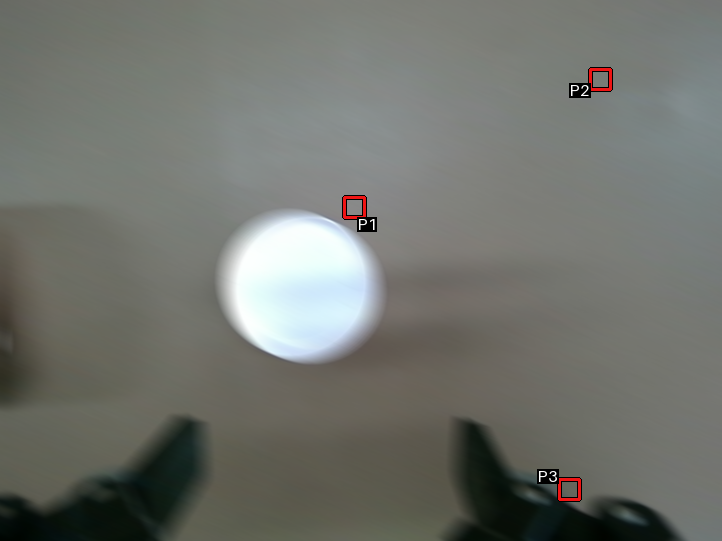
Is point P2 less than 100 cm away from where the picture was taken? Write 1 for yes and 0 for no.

1

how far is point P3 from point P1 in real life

48.9 cm

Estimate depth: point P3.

60.3 cm

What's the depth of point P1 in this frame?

53.8 cm

